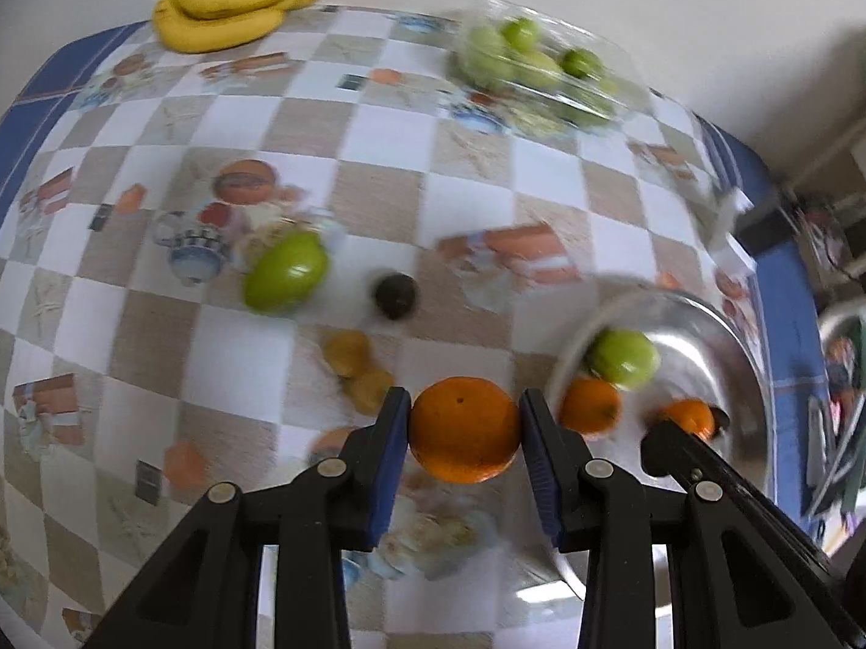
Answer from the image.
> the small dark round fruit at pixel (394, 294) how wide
around 25 mm
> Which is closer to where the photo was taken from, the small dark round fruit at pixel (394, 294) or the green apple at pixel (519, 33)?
the small dark round fruit
